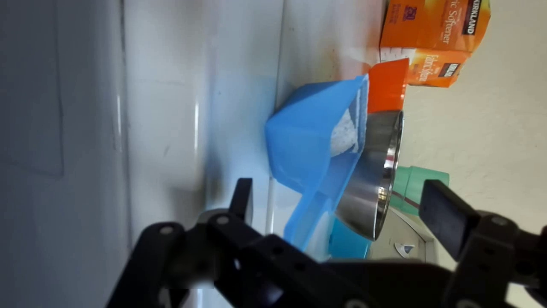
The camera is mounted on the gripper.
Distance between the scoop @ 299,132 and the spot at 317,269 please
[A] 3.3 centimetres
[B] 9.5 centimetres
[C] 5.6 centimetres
B
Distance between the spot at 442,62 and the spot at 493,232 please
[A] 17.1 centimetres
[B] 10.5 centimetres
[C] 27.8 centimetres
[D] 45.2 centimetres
D
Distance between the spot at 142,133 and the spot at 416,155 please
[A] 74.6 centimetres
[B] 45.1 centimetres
A
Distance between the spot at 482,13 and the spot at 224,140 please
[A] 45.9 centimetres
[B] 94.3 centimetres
A
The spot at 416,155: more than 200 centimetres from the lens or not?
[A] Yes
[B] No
B
